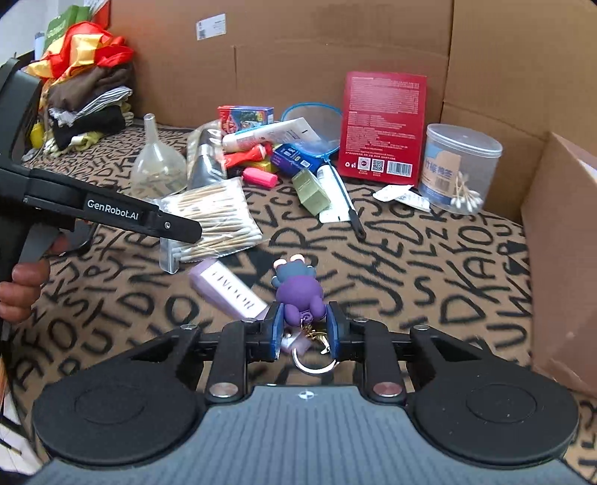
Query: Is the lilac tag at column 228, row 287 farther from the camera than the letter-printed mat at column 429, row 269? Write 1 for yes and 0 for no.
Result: 0
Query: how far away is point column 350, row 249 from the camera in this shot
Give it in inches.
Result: That's 9.3 inches.
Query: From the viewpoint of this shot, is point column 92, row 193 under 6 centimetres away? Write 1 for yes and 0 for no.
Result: 0
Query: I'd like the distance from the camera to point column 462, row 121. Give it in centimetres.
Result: Its depth is about 29.1 centimetres.
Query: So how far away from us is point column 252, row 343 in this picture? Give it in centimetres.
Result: Estimated at 9.0 centimetres.
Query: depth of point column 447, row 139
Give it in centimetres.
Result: I'd say 24.5 centimetres.
